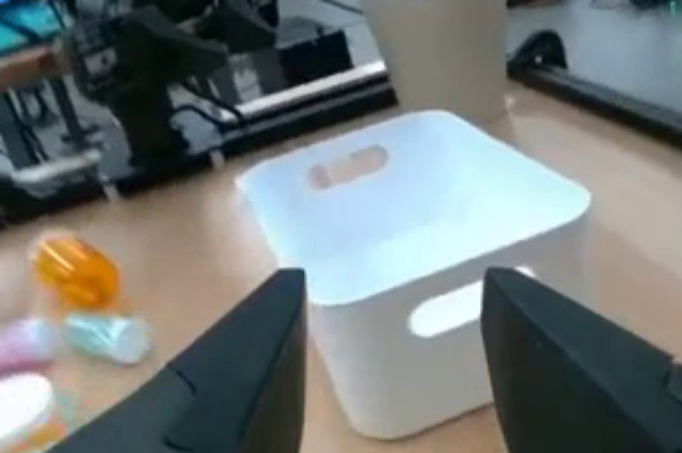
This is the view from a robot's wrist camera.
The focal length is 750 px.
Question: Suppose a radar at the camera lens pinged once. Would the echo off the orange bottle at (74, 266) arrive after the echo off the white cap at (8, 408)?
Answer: Yes.

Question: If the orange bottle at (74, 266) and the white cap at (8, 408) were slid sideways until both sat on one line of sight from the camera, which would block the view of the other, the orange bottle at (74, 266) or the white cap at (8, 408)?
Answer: The white cap.

